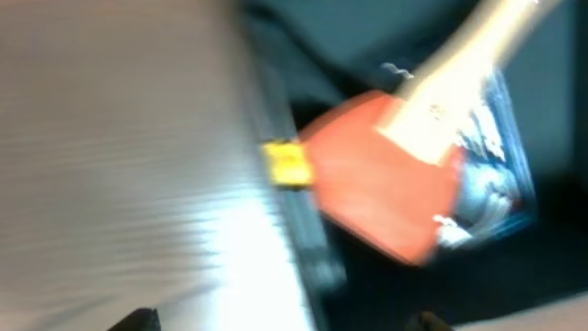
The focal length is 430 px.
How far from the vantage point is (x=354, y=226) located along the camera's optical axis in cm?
23.1

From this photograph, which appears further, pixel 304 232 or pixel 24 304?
pixel 24 304

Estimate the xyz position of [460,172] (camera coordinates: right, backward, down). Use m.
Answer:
(0.095, -0.244, 0.004)

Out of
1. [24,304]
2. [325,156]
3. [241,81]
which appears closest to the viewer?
[325,156]

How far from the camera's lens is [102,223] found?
0.253m

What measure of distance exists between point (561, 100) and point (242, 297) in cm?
23.8

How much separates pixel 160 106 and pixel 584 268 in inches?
9.78

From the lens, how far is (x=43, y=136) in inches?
9.22

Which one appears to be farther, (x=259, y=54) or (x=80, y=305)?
(x=80, y=305)

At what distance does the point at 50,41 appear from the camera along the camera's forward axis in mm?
221

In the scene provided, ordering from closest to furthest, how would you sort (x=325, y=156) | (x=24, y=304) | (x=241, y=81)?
(x=325, y=156) < (x=241, y=81) < (x=24, y=304)

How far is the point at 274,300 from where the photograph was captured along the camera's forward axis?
28.5 centimetres

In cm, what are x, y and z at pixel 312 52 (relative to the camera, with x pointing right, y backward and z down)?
(1.0, -24.0, -6.2)

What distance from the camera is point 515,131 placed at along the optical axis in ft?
0.877

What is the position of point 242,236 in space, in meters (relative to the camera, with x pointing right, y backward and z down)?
(-0.032, -0.268, 0.045)

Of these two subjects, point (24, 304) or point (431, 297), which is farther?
point (24, 304)

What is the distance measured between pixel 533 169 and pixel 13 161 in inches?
12.47

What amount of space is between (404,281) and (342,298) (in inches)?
1.51

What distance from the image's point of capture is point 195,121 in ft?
0.797

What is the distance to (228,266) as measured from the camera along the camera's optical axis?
273mm

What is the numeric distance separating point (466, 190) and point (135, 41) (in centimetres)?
20.2

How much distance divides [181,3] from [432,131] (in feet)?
0.482

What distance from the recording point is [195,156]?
0.817ft
